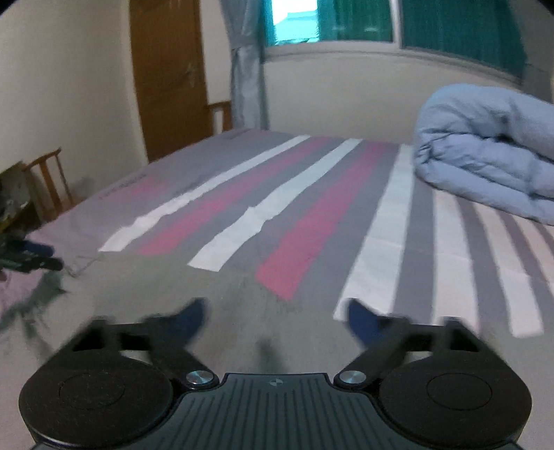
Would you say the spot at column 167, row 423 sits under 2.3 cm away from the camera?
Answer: No
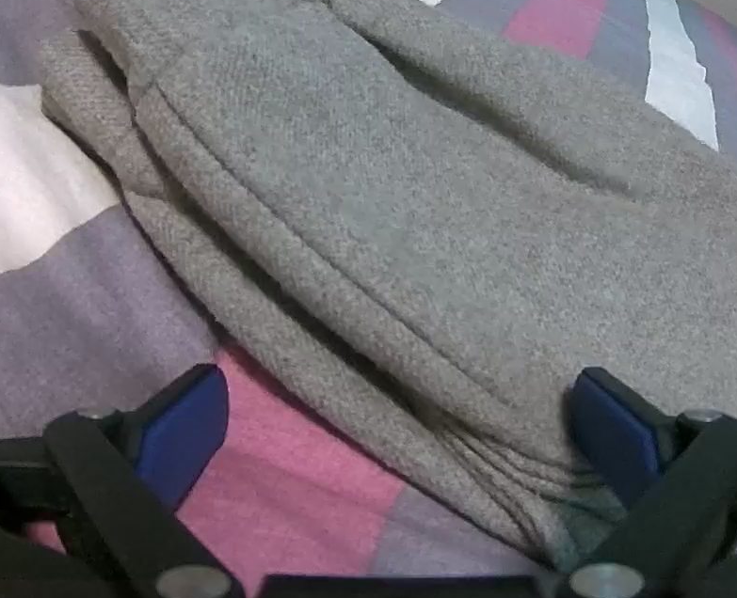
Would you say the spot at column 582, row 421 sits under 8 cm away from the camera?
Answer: No
